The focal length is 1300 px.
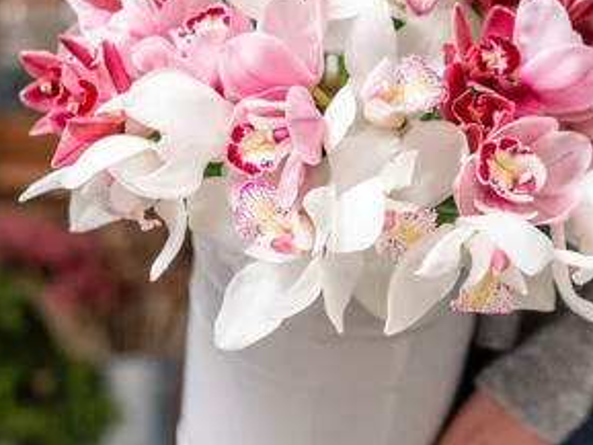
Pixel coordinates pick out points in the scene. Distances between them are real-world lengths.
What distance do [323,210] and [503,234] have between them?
92 mm

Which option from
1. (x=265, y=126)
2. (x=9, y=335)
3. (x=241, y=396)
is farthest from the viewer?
(x=9, y=335)

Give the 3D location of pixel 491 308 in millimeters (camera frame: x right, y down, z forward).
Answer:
(101, 45, 680)

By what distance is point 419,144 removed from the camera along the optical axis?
69 centimetres

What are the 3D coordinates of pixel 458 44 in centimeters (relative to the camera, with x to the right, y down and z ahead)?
(9, -10, 70)

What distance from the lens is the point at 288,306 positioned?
0.69 m

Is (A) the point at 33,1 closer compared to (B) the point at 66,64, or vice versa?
(B) the point at 66,64

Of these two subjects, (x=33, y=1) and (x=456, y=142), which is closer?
(x=456, y=142)

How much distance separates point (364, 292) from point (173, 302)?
1353mm

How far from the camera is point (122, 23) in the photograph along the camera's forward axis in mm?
725

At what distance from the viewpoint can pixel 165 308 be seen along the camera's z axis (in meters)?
2.06

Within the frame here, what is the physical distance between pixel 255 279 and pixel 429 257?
0.10 meters

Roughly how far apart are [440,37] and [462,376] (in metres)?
0.30

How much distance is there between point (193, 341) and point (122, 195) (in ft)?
0.63

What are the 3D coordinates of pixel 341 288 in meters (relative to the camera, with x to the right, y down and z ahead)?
(0.02, 0.03, 0.69)

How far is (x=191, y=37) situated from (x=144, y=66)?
31mm

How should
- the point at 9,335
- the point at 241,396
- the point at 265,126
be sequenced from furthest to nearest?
the point at 9,335 > the point at 241,396 > the point at 265,126

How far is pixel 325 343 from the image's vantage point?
0.78m

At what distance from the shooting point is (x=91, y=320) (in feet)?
6.77

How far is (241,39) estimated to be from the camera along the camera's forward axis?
675 millimetres

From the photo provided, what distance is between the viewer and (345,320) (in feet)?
2.55

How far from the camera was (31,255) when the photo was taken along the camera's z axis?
81.2 inches
